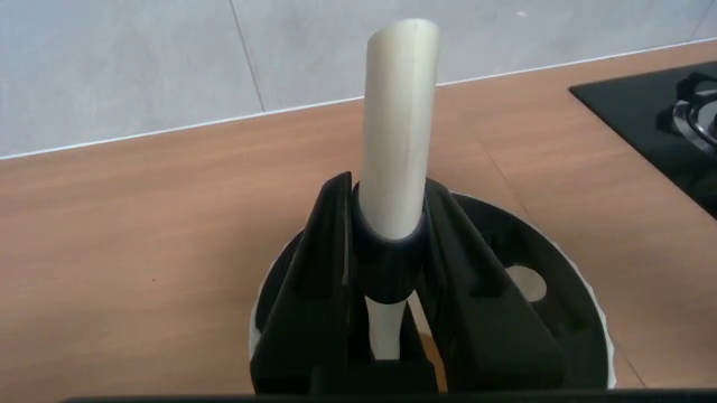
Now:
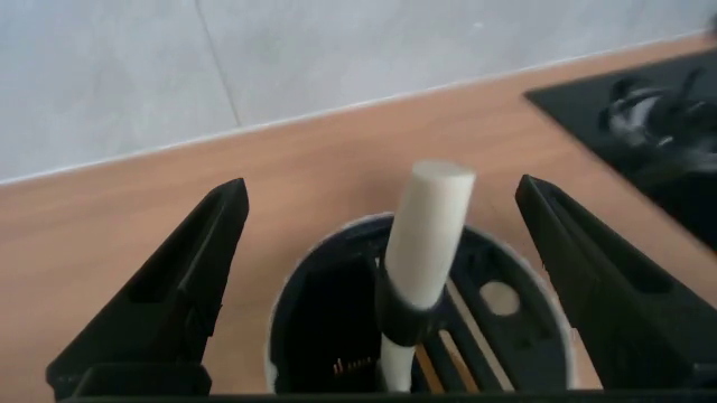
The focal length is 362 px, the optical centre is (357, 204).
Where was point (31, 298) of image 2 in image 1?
[44, 269]
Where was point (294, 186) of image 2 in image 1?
[312, 174]
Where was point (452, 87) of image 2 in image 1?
[489, 79]
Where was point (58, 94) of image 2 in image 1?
[86, 69]
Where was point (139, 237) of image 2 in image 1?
[152, 217]
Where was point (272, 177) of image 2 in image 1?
[291, 164]
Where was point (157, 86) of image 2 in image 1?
[181, 65]
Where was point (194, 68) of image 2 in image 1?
[219, 47]
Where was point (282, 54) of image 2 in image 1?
[310, 35]
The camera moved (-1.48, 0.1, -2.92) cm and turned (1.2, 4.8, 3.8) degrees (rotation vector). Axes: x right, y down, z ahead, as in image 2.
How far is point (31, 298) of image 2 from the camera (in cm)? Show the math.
Match in image 1: (44, 269)
Lens distortion: too large to triangulate
Depth ≈ 40.5 cm
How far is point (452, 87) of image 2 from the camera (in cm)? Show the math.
Match in image 1: (489, 79)
Lens distortion: small
Corrected for the turn = (489, 79) rotated by (-1.2, -4.8, -3.8) degrees = (447, 83)
Parallax in x = 447 - 452 = -5 px, too small to triangulate
Depth ≈ 71.4 cm
